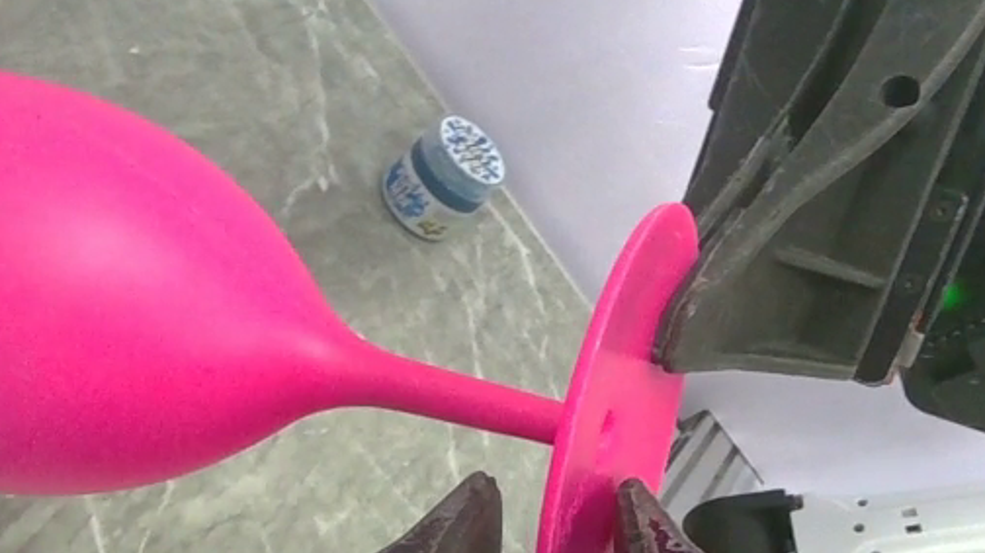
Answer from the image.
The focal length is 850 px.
Q1. How far from the camera would you say the small jar is? Reply in plain English.
A1. Close to 58.8 cm.

Q2. how wide would u say the small jar is
Reply in plain English.
A2. Approximately 8.8 cm.

